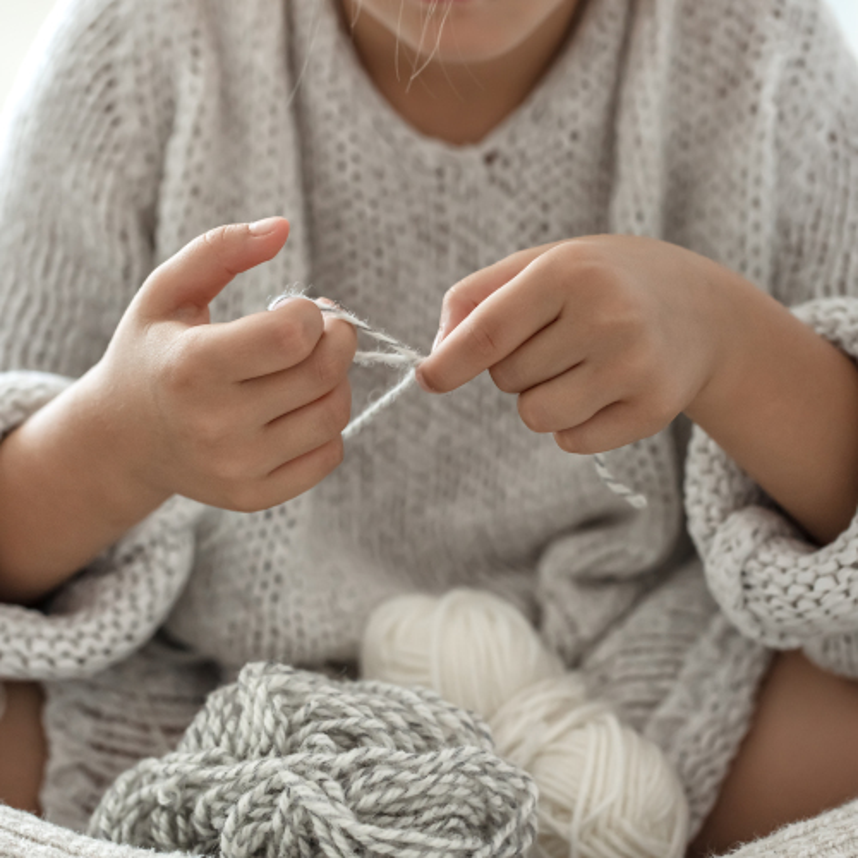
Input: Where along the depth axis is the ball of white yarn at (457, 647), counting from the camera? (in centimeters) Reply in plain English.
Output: In camera coordinates, the ball of white yarn at (457, 647) has a depth of 49.6 cm.
